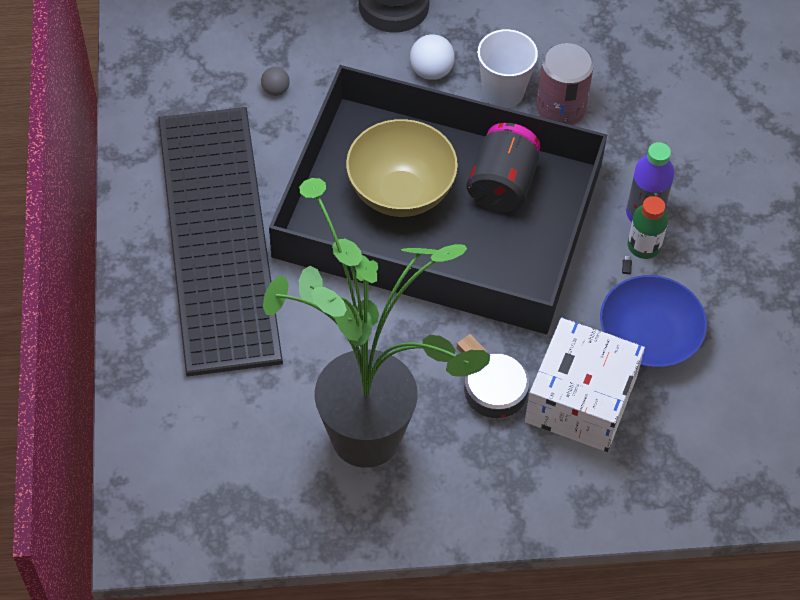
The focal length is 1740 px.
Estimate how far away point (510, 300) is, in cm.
233.0
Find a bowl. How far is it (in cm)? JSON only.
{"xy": [401, 167], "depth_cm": 250.7}
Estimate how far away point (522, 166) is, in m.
2.425
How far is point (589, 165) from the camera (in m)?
2.520
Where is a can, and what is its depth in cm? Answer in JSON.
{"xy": [498, 387], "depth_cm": 228.8}
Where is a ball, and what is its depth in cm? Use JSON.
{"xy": [432, 57], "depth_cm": 255.0}
